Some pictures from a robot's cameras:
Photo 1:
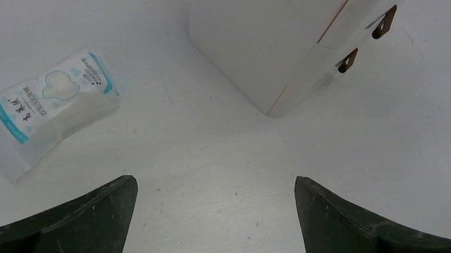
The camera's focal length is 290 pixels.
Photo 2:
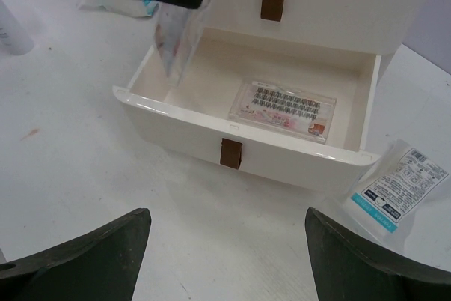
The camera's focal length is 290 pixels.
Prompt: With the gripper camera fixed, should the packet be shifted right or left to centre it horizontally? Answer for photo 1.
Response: Right.

